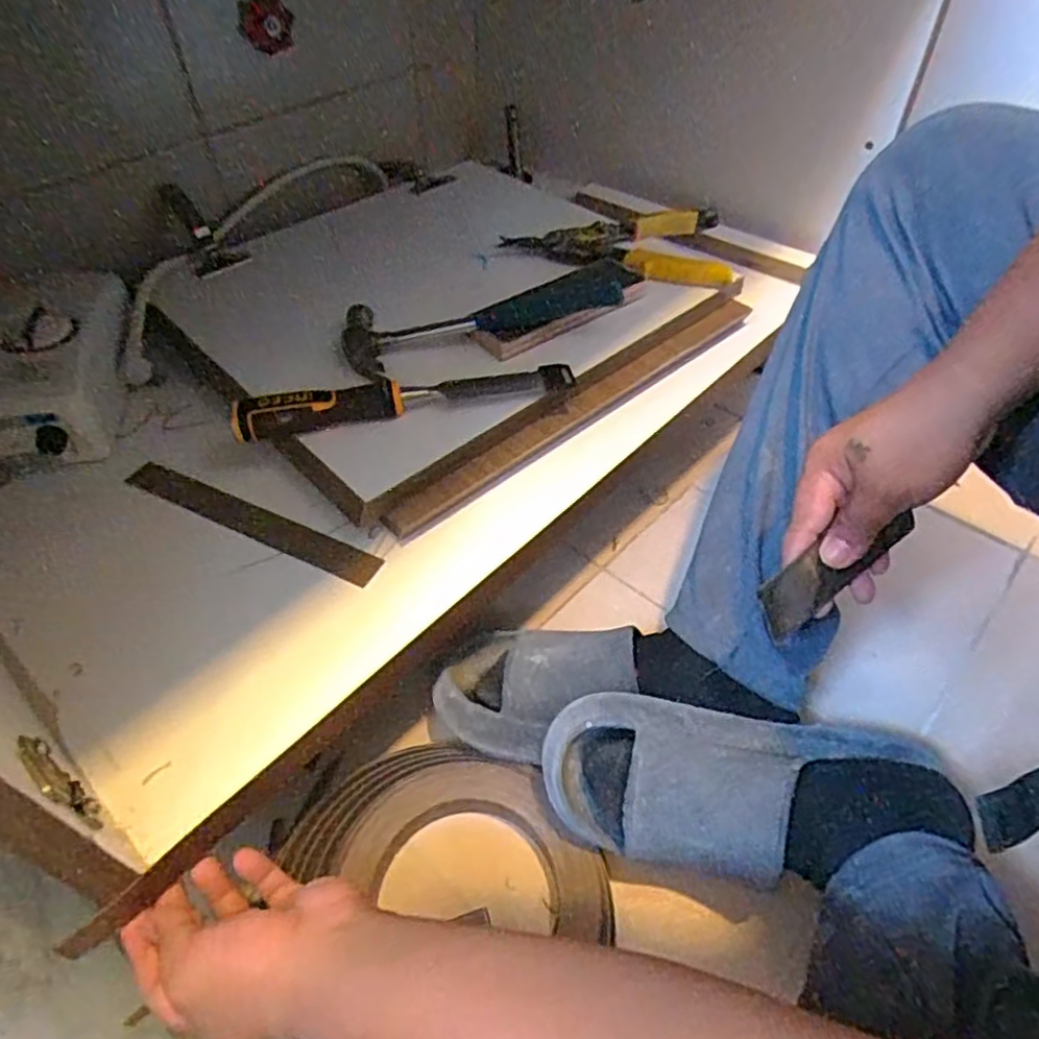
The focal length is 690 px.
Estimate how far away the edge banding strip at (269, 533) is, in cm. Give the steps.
Opposite edges: (137, 470), (375, 574)
Actual size ≈ 20.4 cm
Size in the image = √((375 − 137)² + (574 − 470)²) = 260 px
Distance = focal length × actual size / size in the image = 690 × 20.4 / 260 = 54.1 cm
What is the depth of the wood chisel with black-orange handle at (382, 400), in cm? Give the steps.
Opposite edges: (230, 424), (570, 367)
Actual size ≈ 27.7 cm
Size in the image = √((570 − 230)² + (424 − 367)²) = 345 px
Distance = focal length × actual size / size in the image = 690 × 27.7 / 345 = 55.4 cm
